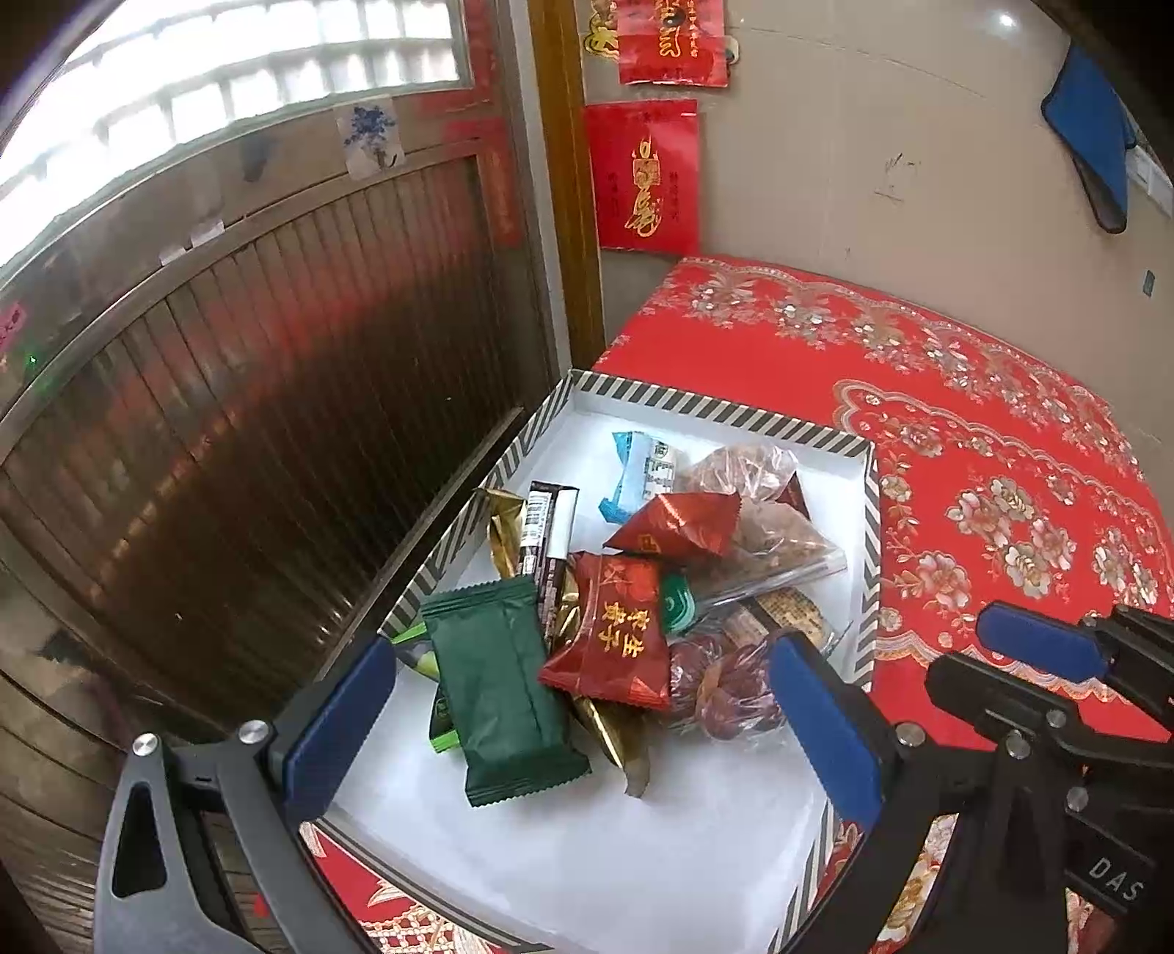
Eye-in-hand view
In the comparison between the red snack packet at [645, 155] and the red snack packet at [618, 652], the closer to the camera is the red snack packet at [618, 652].
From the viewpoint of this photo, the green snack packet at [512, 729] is 17 cm away.
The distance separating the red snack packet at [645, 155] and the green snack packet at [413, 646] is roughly 70 cm.
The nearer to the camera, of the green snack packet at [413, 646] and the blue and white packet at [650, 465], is the green snack packet.
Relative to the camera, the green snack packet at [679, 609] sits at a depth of 21 cm.
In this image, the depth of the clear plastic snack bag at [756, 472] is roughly 25 cm.
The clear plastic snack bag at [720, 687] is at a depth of 17 cm.
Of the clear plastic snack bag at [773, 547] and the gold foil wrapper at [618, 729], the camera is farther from the clear plastic snack bag.
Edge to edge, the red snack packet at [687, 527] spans 3 cm.
